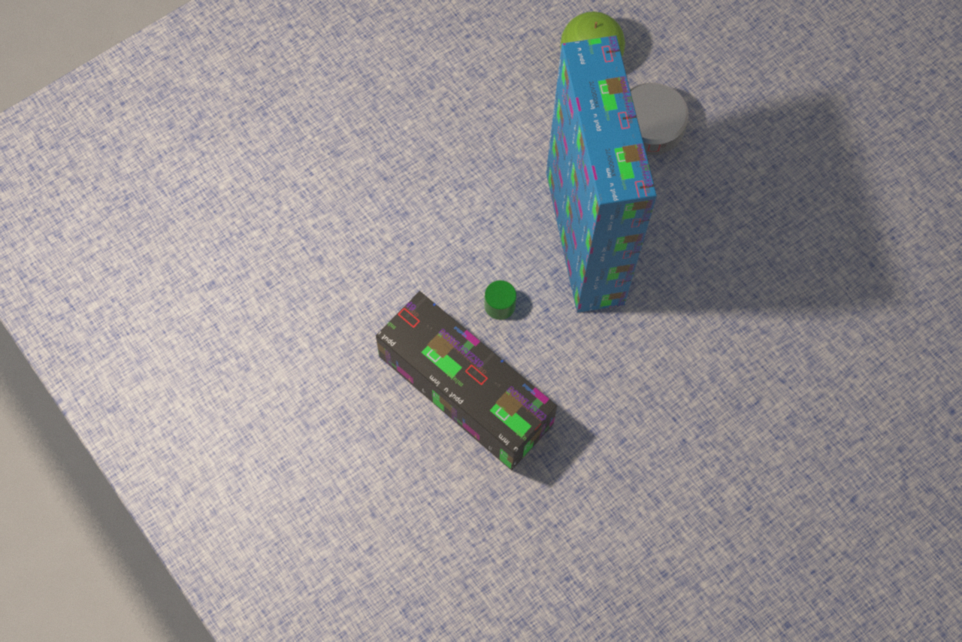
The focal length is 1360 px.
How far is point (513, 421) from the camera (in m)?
1.459
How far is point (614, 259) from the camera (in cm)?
145.3
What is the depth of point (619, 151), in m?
1.339
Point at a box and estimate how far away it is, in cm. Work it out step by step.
Pixel: (466, 380)
Edge pixels: (393, 317), (537, 440)
Span in pixels = √((537 − 393)² + (440 − 317)²) = 189 px
True span ≈ 20.8 cm
Distance = focal length × true span / span in pixels = 1360 × 20.8 / 189 = 149.7 cm
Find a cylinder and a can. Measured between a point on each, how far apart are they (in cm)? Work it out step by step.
Cylinder: pixel (500, 299), depth ≈ 155.1 cm
Can: pixel (660, 116), depth ≈ 163.9 cm
Offset in the image plane ≈ 29.4 cm
Depth offset = 163.9 − 155.1 = 8.8 cm
Distance = √(offset in the image plane² + depth offset²) = √(29.4² + 8.8²) = 30.7 cm
